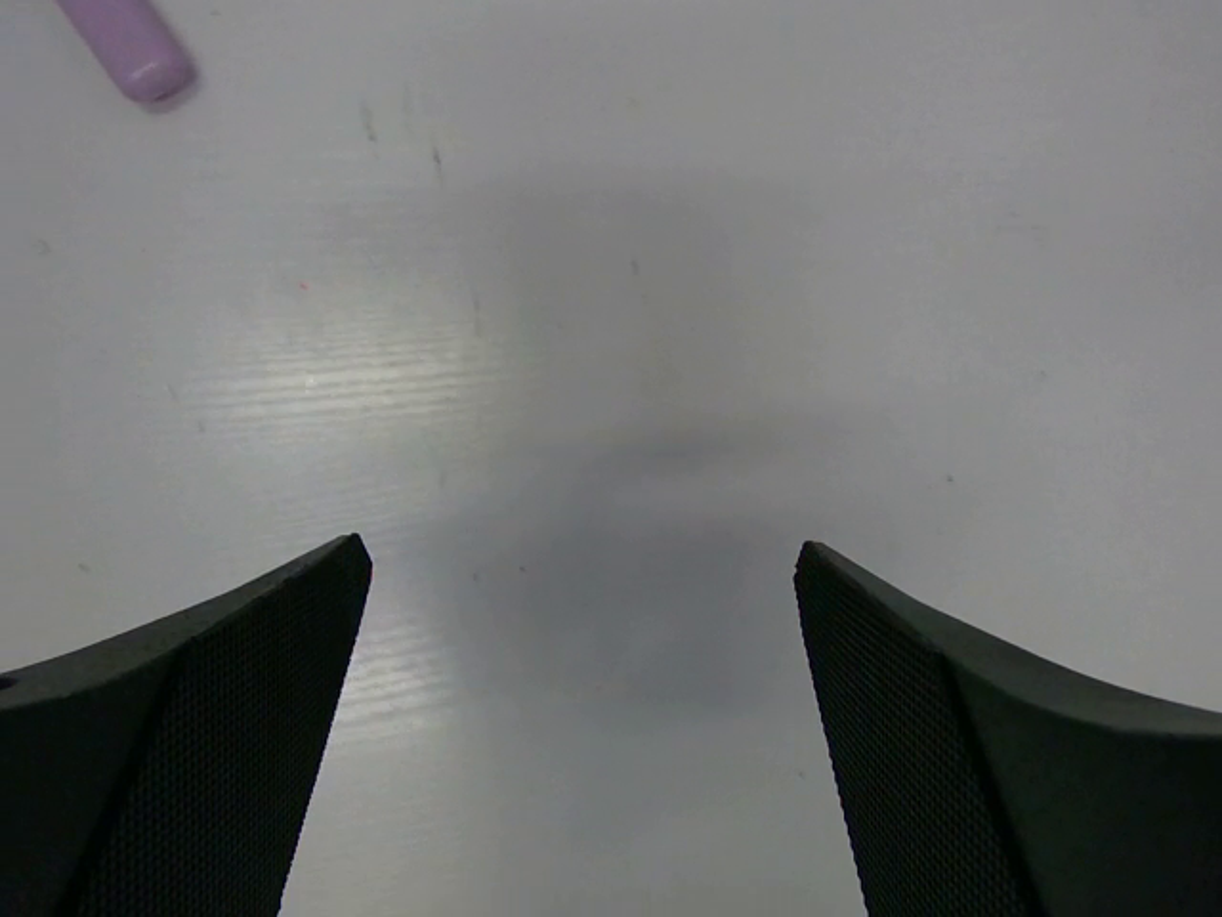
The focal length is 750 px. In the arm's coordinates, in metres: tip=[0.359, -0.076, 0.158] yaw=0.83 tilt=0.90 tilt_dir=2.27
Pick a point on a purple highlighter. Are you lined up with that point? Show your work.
Purple highlighter: at (125, 33)
Spot straight below the gripper: (534, 511)
Gap right in the picture: about -0.144 m
Gap up in the picture: about 0.165 m
Picture right, in the arm's axes = (cos(yaw), sin(yaw)) = (cos(0.83), sin(0.83)) = (0.675, 0.738)
Picture up, in the arm's axes = (-sin(yaw), cos(yaw)) = (-0.738, 0.675)
Move = gap right * picture right + gap up * picture up = -0.144 * (0.675, 0.738) + 0.165 * (-0.738, 0.675) = (-0.219, 0.005) m
Goal = tip + move = (0.359, -0.076) + (-0.219, 0.005) = (0.140, -0.071) m
Length of the move = sqrt((-0.219)^2 + 0.005^2) = 0.219 m
Lined up (within 0.02 m)? 0.219 >= 0.02, so no
